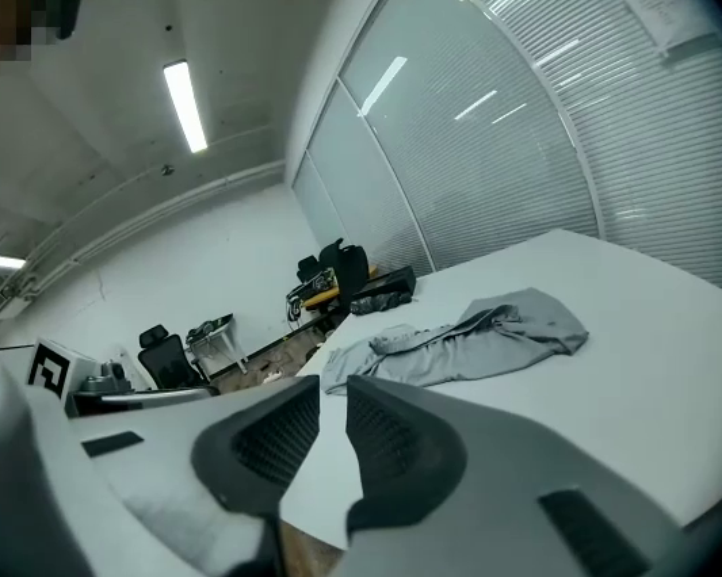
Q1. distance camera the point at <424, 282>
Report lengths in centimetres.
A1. approx. 89.8 centimetres

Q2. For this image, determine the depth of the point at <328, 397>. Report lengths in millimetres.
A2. approx. 429 millimetres

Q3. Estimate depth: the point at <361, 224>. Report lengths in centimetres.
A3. approx. 204.0 centimetres

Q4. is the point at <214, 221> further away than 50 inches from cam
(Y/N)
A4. Y

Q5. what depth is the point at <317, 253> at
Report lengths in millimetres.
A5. approx. 3302 millimetres

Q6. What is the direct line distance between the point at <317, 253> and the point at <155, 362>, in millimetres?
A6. approx. 2664 millimetres

